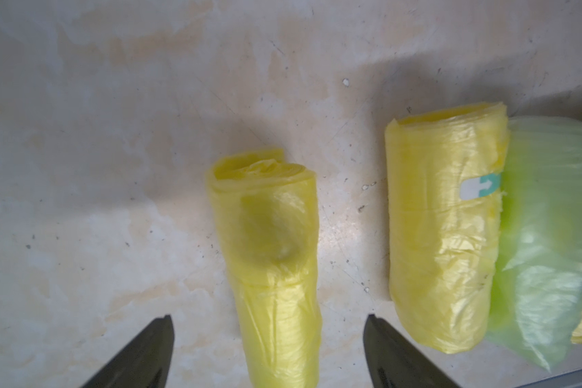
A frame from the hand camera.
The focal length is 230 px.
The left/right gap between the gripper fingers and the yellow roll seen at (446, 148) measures 0.085m right.
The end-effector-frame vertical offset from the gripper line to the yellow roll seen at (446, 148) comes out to 0.059m up.
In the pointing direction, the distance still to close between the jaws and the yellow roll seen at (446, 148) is 0.042m.
